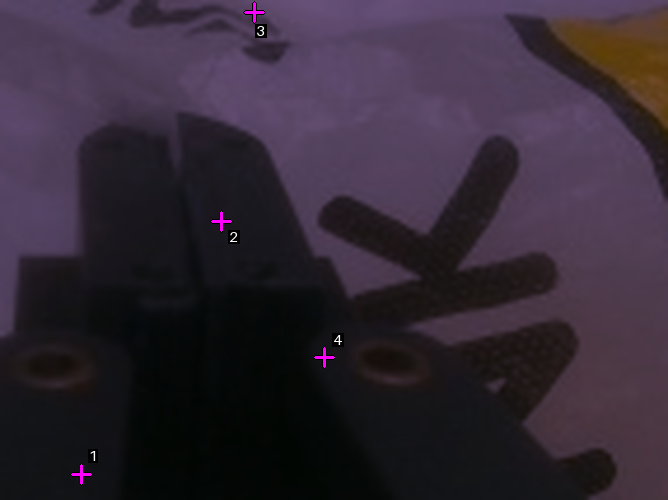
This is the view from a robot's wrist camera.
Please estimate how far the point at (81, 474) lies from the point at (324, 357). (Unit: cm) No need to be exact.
2
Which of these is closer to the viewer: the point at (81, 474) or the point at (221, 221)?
point at (81, 474)
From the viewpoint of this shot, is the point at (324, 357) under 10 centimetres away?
Yep.
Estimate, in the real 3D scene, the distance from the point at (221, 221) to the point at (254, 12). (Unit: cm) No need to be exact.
19
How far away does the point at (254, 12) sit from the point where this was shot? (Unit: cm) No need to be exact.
27
